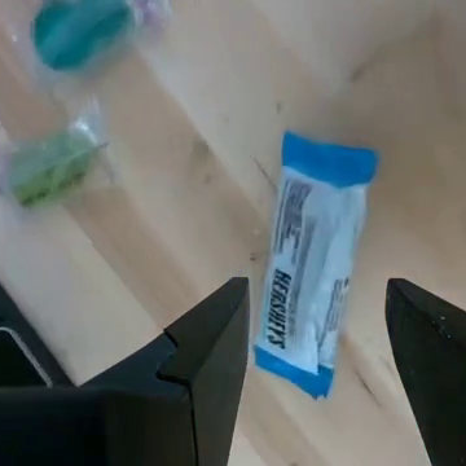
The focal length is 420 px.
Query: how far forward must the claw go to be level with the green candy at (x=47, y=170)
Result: It's 8.4 centimetres.
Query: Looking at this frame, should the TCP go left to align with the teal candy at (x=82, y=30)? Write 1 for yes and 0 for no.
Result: 1
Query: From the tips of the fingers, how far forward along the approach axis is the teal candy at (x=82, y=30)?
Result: The teal candy at (x=82, y=30): 8.2 centimetres.
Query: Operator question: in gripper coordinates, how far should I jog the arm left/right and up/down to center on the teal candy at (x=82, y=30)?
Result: Go 9.0 centimetres to the left and 7.1 centimetres up.
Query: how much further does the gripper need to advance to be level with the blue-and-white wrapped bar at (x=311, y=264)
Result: 3.3 centimetres along the approach axis.
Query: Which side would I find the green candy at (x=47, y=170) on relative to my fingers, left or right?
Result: Going by the photo, left.
